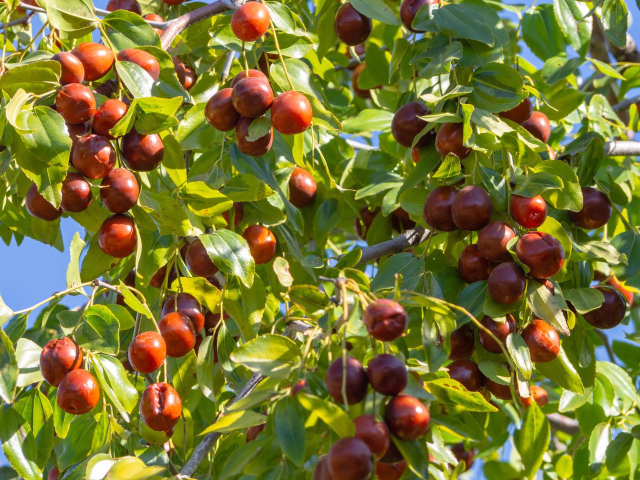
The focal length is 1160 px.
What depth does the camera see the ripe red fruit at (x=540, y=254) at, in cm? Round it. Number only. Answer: 68
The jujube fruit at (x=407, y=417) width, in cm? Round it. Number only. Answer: 2
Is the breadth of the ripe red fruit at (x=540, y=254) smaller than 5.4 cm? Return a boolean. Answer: True
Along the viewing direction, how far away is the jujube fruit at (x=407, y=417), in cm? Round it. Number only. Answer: 56
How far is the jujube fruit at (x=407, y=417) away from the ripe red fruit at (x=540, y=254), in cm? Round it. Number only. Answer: 16
